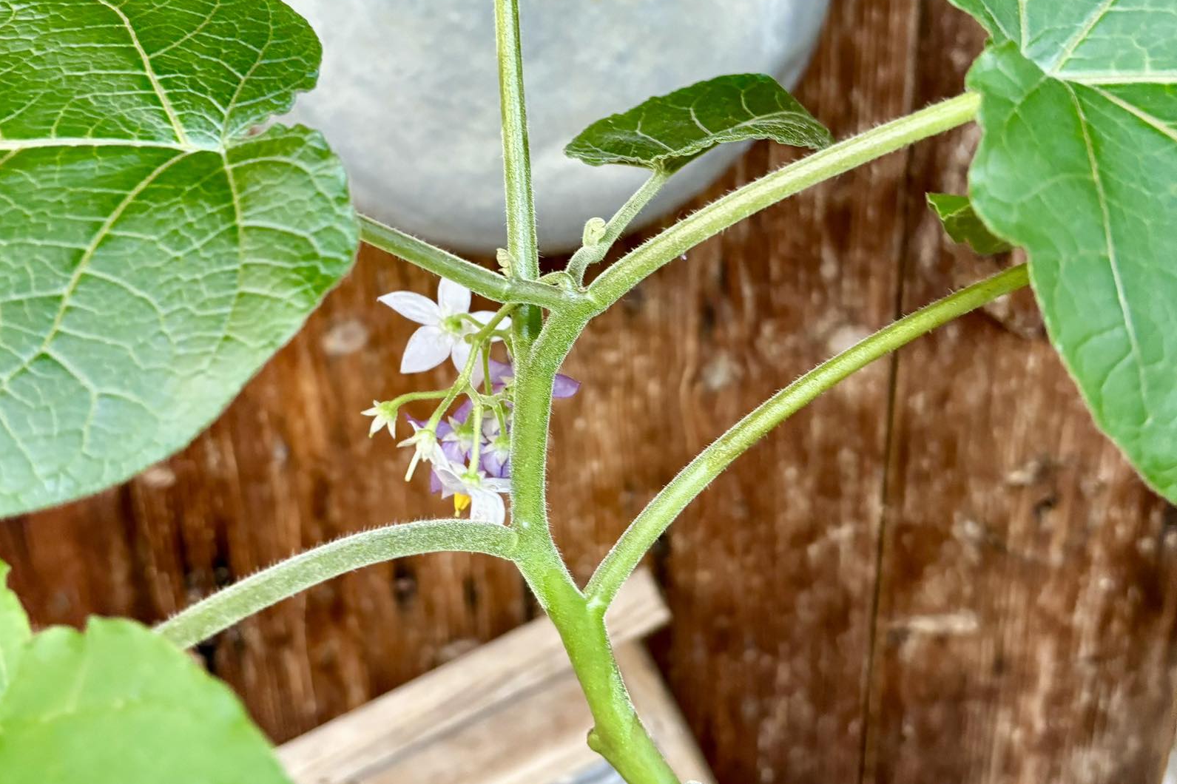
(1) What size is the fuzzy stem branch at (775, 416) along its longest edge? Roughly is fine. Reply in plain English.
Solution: It's about 118 millimetres long.
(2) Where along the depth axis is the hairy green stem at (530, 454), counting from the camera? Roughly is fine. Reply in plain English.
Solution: I'd estimate 391 millimetres.
